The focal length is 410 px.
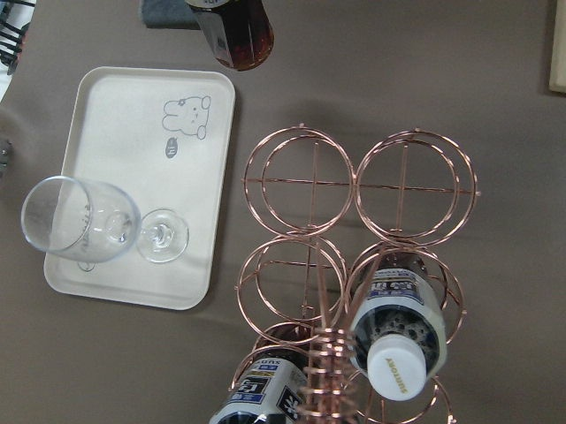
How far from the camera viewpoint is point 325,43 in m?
0.530

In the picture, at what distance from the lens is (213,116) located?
0.537 metres

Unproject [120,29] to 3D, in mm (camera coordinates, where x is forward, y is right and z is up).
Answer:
(578, -229, 261)

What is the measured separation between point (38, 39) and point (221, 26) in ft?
1.309

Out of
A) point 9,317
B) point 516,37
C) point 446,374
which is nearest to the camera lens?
point 446,374

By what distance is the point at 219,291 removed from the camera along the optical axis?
50.4 centimetres

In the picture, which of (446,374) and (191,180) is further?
(191,180)

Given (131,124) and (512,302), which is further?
(131,124)

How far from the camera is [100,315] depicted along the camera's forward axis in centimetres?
52.2

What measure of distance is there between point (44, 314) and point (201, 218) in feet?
0.794

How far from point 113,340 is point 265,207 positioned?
0.254 meters

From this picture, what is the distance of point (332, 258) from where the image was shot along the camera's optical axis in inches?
18.92

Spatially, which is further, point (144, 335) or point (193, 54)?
point (193, 54)

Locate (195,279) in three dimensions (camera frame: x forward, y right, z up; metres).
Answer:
(0.510, -0.108, -0.081)

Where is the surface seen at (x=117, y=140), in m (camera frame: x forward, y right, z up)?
(0.554, -0.224, 0.100)

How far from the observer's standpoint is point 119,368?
0.509 m

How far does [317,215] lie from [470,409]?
270 mm

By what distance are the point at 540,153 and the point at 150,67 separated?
50.3 cm

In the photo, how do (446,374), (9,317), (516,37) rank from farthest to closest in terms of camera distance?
(9,317) → (516,37) → (446,374)

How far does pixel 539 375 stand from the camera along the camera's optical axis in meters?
0.439

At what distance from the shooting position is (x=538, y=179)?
468 mm

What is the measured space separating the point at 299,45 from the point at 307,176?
0.175 m

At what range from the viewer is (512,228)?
465 mm
